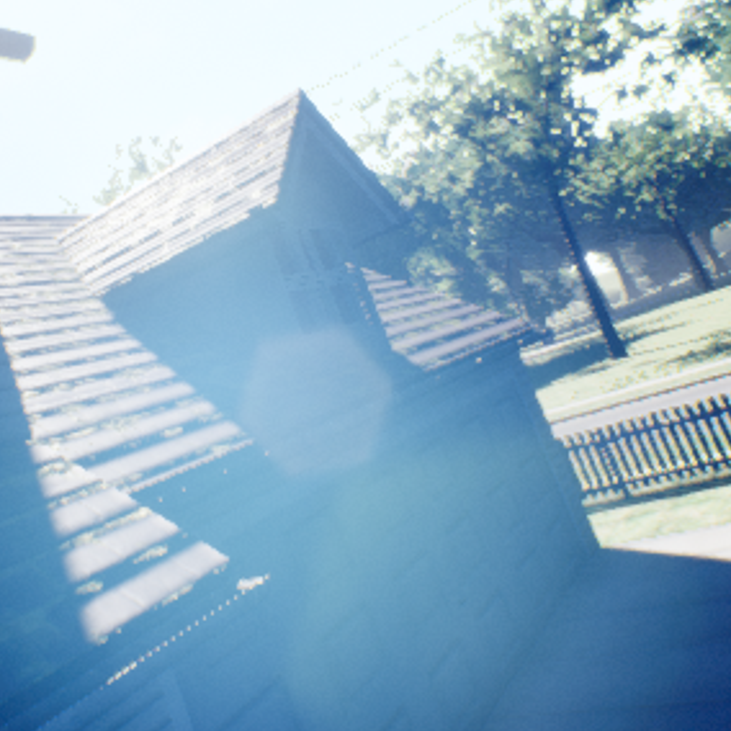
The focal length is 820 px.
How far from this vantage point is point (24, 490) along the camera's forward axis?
4541mm

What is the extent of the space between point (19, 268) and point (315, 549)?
16.5ft

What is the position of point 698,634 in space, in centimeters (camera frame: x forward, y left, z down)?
(978, -332, 271)

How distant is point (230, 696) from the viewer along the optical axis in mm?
6104

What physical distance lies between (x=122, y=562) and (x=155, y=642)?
17.8 inches

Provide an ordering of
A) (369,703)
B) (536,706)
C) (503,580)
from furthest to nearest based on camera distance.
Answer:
(503,580)
(536,706)
(369,703)

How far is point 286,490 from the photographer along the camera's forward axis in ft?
24.2

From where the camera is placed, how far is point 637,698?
28.8 feet

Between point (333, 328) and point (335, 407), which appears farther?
point (333, 328)

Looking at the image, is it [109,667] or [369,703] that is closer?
[109,667]

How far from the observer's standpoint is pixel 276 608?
270 inches

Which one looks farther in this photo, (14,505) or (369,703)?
(369,703)

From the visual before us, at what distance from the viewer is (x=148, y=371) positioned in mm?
7489

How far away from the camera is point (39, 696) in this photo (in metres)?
3.38

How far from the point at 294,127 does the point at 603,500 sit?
35.0 feet

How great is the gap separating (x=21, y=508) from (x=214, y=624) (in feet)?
4.15

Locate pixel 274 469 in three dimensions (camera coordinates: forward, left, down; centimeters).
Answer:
(732, 84, 89)

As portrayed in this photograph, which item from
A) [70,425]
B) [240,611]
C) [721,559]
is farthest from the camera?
[721,559]

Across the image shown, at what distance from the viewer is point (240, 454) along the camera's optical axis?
6645 millimetres

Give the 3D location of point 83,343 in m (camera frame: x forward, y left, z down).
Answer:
(7.69, 2.76, -0.21)

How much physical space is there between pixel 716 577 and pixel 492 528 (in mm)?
2642

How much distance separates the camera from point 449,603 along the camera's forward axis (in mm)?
9357

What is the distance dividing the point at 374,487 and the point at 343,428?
1290 mm
